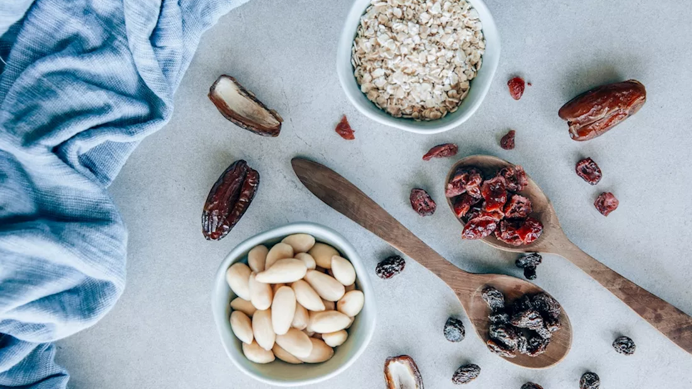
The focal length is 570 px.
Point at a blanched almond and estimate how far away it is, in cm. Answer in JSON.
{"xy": [284, 271], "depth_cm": 26.2}
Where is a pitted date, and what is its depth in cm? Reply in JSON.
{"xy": [229, 199], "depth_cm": 28.6}
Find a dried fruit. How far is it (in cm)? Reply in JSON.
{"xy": [602, 109], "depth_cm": 28.3}
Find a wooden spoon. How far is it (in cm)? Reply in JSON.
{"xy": [599, 271], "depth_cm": 30.0}
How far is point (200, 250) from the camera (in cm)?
30.0
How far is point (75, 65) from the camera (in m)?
0.255
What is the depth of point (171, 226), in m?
0.299
